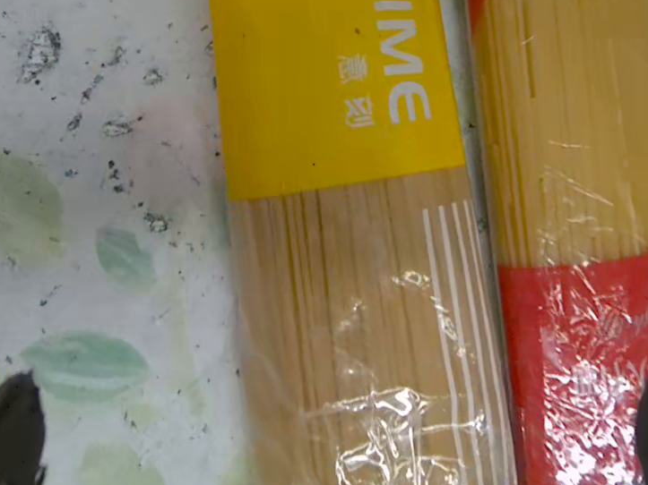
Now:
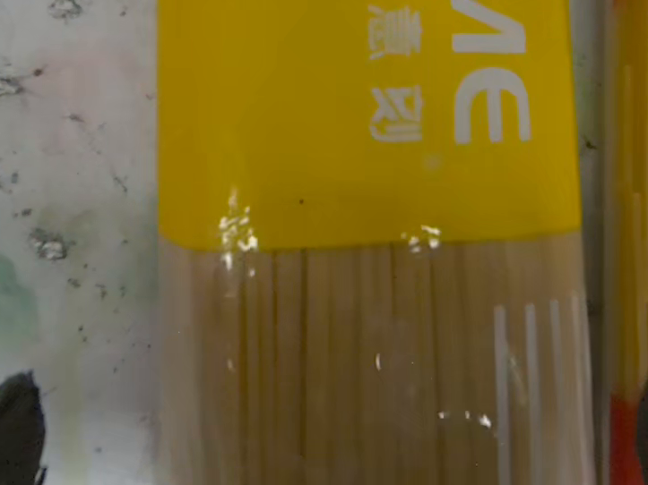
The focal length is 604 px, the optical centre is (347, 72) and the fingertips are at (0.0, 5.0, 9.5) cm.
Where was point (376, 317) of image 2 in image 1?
[360, 222]
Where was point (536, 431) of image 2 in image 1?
[452, 275]
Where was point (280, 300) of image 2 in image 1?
[306, 218]
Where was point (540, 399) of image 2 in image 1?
[452, 257]
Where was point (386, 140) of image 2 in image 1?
[355, 126]
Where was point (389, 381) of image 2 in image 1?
[370, 256]
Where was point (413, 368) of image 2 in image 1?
[382, 247]
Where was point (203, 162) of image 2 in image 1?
[255, 149]
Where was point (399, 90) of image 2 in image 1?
[358, 99]
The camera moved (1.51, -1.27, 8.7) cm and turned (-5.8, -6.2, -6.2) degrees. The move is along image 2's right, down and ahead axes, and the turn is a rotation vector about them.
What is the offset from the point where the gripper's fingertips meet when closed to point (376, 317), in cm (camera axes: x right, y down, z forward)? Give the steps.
Match in image 1: (360, 222)
Lens distortion: small
Without the rotation = (360, 222) rotated by (5.8, 6.2, 6.2) degrees = (412, 163)
Disparity in y = 163 - 317 = -154 px
Pixels from centre = 163 - 72 = 91 px
Depth = (focal length × move down - pixels from centre × move ahead) / disparity = (604 × (-1.27) - 91 × 8.7) / (-154) = (-767.08 - 791.7) / (-154) = -1558.78 / (-154) = 10.1 cm
Right of the camera ≈ 0.5 cm
Down from the camera ≈ 3.9 cm
Offset = (right, down, depth) - fingertips = (0.5, 3.9, 10.1) - (0.0, 5.0, 9.5) = (0.5, -1.1, 0.6) cm
Between the fingers? maybe
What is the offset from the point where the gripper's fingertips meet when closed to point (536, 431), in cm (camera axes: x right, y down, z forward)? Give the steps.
Match in image 1: (452, 275)
Lens distortion: small
Without the rotation = (452, 275) rotated by (5.8, 6.2, 6.2) degrees = (497, 226)
Disparity in y = 226 - 431 = -205 px
Pixels from centre = 226 - 72 = 154 px
Depth = (focal length × move down - pixels from centre × move ahead) / disparity = (604 × (-1.27) - 154 × 8.7) / (-205) = (-767.08 - 1339.8) / (-205) = -2106.88 / (-205) = 10.3 cm
Right of the camera ≈ 3.2 cm
Down from the camera ≈ 5.8 cm
Offset = (right, down, depth) - fingertips = (3.2, 5.8, 10.3) - (0.0, 5.0, 9.5) = (3.2, 0.8, 0.8) cm
Between the fingers? maybe
